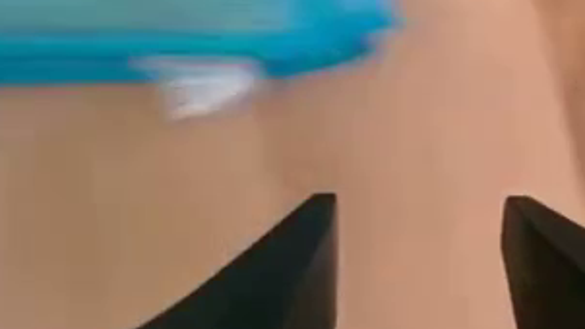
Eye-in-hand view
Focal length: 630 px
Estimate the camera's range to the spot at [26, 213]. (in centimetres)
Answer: 16.1 cm
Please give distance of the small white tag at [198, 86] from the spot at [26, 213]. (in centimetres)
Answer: 5.1 cm
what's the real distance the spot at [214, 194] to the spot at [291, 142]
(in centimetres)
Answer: 2.4 cm
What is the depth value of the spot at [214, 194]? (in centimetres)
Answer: 16.8 cm
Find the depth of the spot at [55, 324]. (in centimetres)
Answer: 16.5 cm
